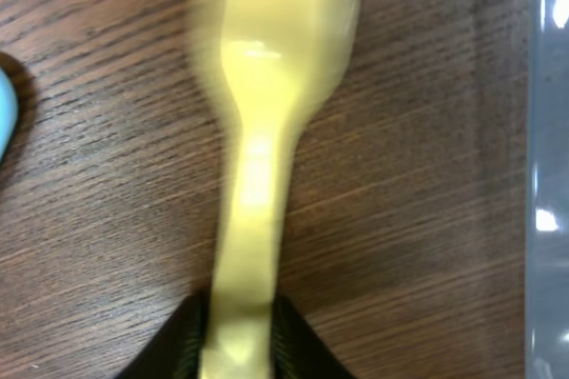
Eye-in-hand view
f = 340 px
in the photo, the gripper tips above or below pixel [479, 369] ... Above.
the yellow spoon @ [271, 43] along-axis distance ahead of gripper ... 1.0 centimeters.
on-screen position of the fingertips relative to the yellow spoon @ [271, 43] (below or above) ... Below.
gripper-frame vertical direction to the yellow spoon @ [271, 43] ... Up.
